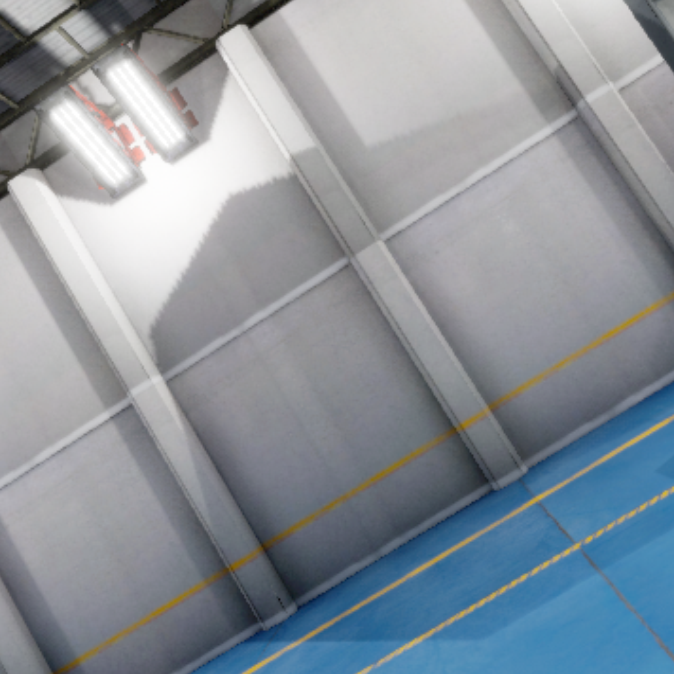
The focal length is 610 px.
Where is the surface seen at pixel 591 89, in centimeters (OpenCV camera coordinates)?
(369, -354, 866)

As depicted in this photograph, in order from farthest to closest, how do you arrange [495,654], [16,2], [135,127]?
[135,127], [16,2], [495,654]

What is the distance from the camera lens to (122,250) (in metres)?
9.90

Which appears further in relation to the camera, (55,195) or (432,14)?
(55,195)

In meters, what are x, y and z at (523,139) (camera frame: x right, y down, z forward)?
(2.80, -2.93, 9.00)

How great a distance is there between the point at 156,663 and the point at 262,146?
8.14 metres

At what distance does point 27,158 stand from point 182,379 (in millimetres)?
4421

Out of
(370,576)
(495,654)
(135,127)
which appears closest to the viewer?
(495,654)

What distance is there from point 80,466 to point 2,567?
80.4 inches

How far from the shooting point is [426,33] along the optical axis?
30.7ft

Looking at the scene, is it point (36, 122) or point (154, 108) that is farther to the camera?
point (36, 122)

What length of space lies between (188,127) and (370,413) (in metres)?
5.21

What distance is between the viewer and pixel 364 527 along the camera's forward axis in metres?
8.93

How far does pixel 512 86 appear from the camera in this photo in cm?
908

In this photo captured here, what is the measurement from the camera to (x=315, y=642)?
6.74 metres

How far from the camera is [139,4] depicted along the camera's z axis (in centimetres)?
990

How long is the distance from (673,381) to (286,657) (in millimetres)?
6374

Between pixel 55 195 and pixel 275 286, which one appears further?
pixel 55 195

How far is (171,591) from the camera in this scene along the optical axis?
30.7 ft

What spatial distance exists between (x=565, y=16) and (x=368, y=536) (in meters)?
8.20

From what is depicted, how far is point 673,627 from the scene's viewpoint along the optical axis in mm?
3036

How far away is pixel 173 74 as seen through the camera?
9983 mm

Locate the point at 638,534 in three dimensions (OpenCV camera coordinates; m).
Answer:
(2.27, 1.49, 4.33)
